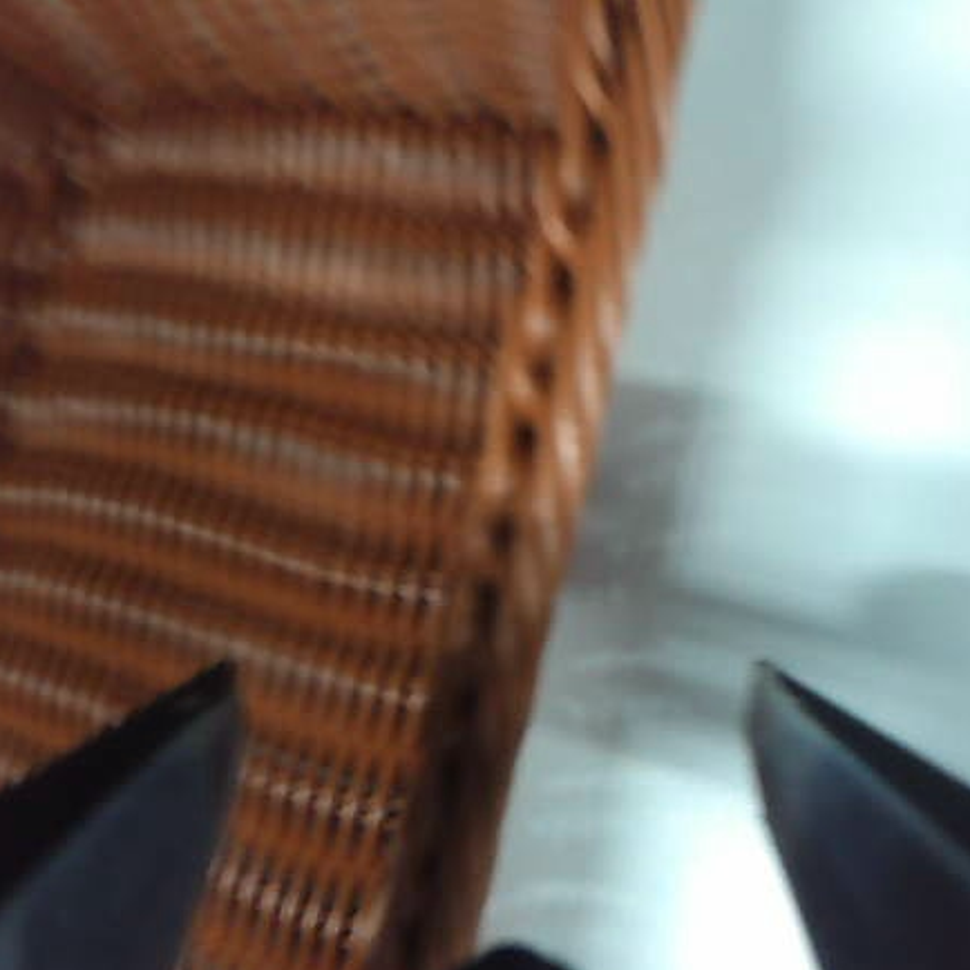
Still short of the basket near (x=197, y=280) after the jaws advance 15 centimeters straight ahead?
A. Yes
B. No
B
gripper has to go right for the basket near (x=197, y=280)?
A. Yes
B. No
B
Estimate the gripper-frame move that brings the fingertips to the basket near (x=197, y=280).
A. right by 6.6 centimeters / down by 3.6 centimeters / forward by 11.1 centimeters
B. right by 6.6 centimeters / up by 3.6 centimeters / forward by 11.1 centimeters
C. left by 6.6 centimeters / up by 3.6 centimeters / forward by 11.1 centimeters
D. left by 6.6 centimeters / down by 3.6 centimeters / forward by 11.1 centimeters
C
